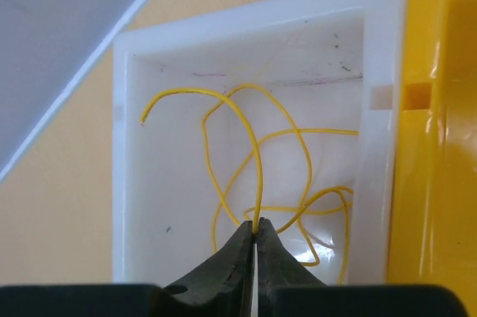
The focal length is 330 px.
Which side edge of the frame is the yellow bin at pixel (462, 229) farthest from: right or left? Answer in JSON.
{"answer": "left"}
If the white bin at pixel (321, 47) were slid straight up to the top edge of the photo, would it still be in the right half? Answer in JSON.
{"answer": "yes"}
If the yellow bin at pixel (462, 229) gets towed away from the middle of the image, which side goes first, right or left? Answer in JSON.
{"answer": "right"}
